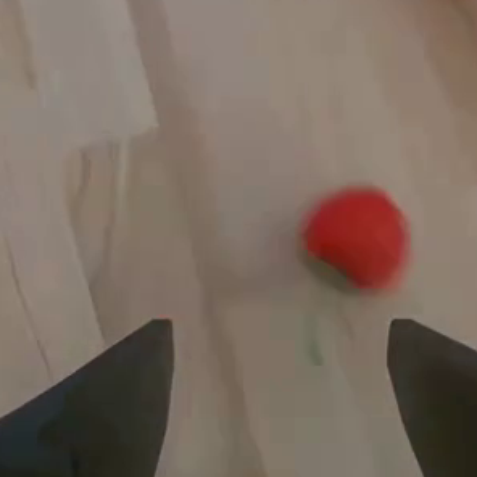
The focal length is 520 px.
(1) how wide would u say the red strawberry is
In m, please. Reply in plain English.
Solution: Close to 0.041 m.
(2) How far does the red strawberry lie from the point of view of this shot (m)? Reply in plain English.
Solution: Somewhere near 0.185 m.
